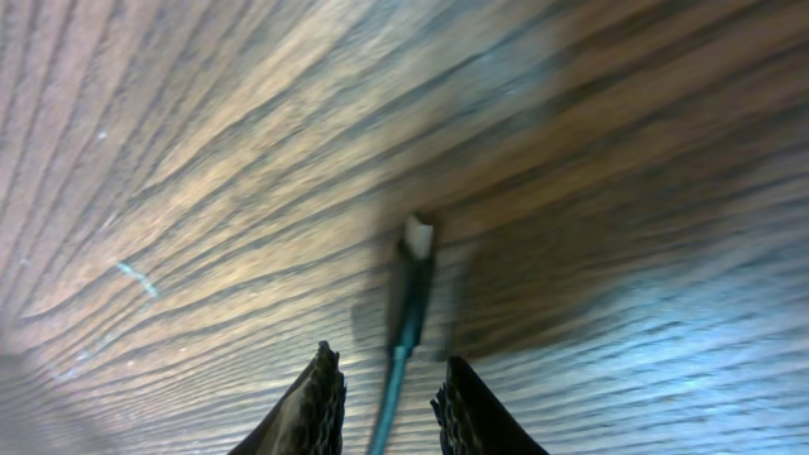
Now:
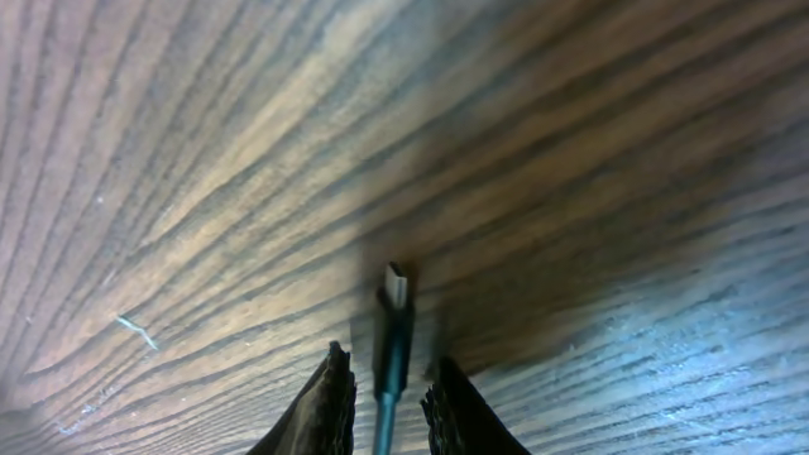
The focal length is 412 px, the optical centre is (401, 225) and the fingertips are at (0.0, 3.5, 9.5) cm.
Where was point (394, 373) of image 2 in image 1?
[409, 329]
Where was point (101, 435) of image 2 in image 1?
[97, 382]
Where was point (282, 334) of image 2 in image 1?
[290, 285]
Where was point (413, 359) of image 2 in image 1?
[431, 315]
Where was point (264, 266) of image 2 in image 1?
[276, 212]
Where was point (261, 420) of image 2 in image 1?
[261, 373]
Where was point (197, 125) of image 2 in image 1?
[212, 54]
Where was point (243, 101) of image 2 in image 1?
[264, 28]
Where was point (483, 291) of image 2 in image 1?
[510, 245]
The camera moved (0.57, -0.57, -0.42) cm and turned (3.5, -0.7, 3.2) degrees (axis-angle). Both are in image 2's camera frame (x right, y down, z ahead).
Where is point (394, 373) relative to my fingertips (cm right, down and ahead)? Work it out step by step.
In image 1: (409, 329)
Lens distortion: small
Without the rotation = (409, 329) rotated by (-3.5, 0.7, -3.2) degrees = (421, 355)
Parallax in x = 421 - 394 = 27 px
Pixels from centre = 421 - 401 = 20 px
Depth = (focal length * move right - pixels from centre * move ahead) / parallax = (412 * 0.57 - 20 * (-0.42)) / 27 = (234.84 - (-8.4)) / 27 = 243.24 / 27 = 9.0 cm
Right of the camera = (x - centre x) * depth / focal length = (394 - 401) * 9.0 / 412 = -0.2 cm
Down from the camera = (y - centre y) * depth / focal length = (373 - 225) * 9.0 / 412 = 3.2 cm
Offset = (right, down, depth) - fingertips = (-0.2, 3.2, 9.0) - (0.0, 3.5, 9.5) = (-0.2, -0.3, -0.5) cm
Is that point where the fingertips would close? yes
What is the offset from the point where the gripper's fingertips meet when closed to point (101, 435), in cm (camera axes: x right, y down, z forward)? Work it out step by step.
In image 1: (97, 382)
Lens distortion: small
Without the rotation = (97, 382) rotated by (-3.5, 0.7, -3.2) degrees = (107, 427)
Parallax in y = 427 - 435 = -8 px, too small to triangulate
Depth ≈ 19.3 cm
Right of the camera ≈ -14.2 cm
Down from the camera ≈ 10.0 cm
Offset = (right, down, depth) - fingertips = (-14.2, 10.0, 19.3) - (0.0, 3.5, 9.5) = (-14.2, 6.5, 9.8) cm
Is that point where the fingertips would close? no
